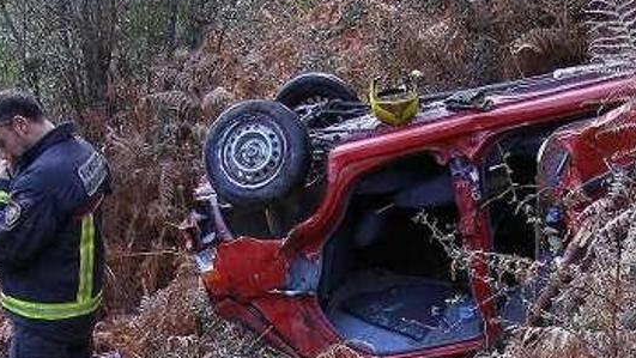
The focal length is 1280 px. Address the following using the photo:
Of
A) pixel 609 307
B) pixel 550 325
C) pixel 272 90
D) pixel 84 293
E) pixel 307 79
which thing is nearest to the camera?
pixel 609 307

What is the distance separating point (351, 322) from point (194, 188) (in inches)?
109

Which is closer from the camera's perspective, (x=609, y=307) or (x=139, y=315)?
(x=609, y=307)

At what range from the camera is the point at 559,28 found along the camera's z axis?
8321 millimetres

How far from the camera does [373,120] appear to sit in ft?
19.8

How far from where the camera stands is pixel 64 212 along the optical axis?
197 inches

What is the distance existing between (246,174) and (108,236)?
3.00 meters

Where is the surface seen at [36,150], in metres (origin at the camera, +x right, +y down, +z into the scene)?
(-1.11, -0.11, 5.13)

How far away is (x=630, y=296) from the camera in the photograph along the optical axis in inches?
141

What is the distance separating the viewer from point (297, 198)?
5807 mm

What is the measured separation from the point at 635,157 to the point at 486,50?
12.6 feet

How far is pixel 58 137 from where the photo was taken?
5.17 m

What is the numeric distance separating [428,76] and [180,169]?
1787 mm

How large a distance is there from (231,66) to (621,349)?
6.46m

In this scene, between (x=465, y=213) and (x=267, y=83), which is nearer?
(x=465, y=213)

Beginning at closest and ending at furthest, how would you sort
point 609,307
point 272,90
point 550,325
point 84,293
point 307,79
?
point 609,307 → point 550,325 → point 84,293 → point 307,79 → point 272,90

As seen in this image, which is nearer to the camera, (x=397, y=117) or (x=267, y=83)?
(x=397, y=117)

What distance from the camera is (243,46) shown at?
403 inches

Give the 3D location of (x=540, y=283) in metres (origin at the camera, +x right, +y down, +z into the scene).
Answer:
(0.80, 0.37, 4.55)

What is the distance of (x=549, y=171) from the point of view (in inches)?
199

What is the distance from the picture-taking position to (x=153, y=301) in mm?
7294

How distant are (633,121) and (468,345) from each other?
1264mm

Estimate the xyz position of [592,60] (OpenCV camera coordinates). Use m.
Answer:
(1.44, -0.62, 6.66)
